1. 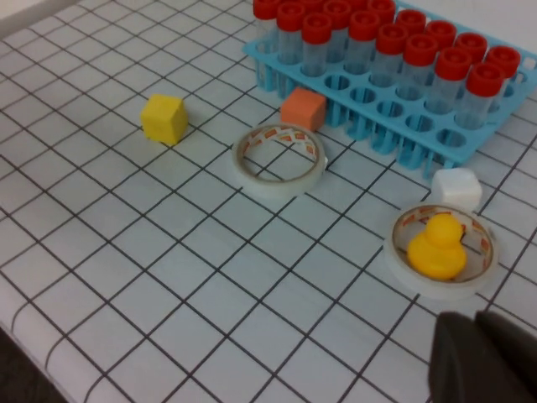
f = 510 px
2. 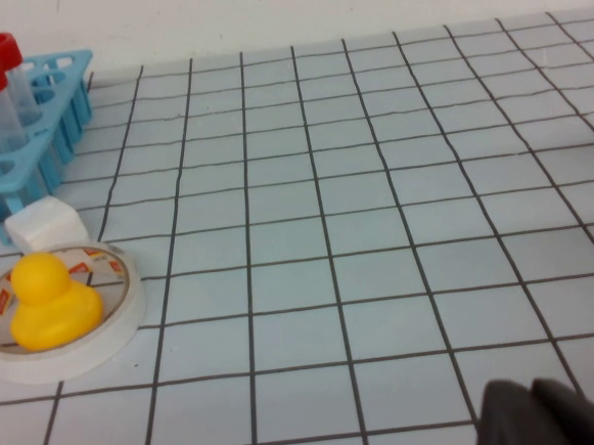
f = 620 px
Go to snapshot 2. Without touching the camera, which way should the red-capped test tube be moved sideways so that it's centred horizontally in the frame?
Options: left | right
right
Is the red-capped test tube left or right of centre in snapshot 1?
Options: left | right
right
